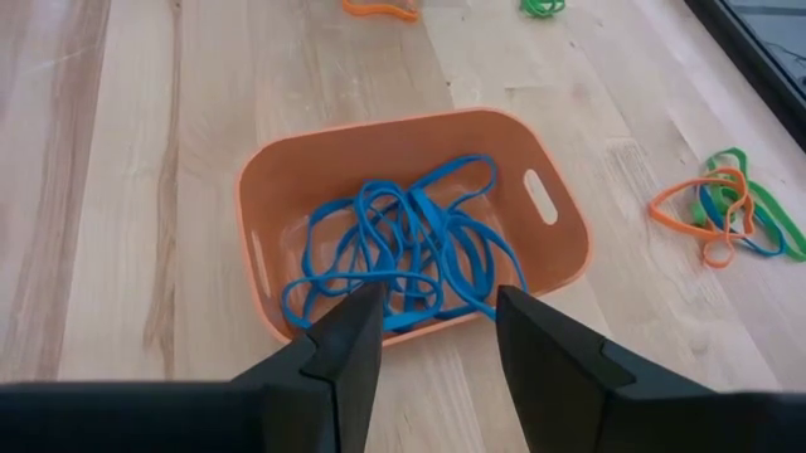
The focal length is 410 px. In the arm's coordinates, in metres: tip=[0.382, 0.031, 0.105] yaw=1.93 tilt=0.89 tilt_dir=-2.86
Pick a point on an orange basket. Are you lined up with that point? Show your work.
Orange basket: pixel (553, 252)
Spot straight below the gripper: (403, 376)
Error right in the picture ~ 0.075 m
Error up in the picture ~ 0.058 m
Picture right, in the arm's axes = (cos(yaw), sin(yaw)) = (cos(1.93), sin(1.93)) = (-0.352, 0.936)
Picture up, in the arm's axes = (-sin(yaw), cos(yaw)) = (-0.936, -0.352)
Move = error right * picture right + error up * picture up = 0.075 * (-0.352, 0.936) + 0.058 * (-0.936, -0.352) = (-0.081, 0.050) m
Target = tip + move = (0.382, 0.031) + (-0.081, 0.050) = (0.301, 0.081) m
Distance to move = sqrt((-0.081)**2 + 0.050**2) = 0.095 m
Lined up (within 0.02 m)? 0.095 >= 0.02, so no
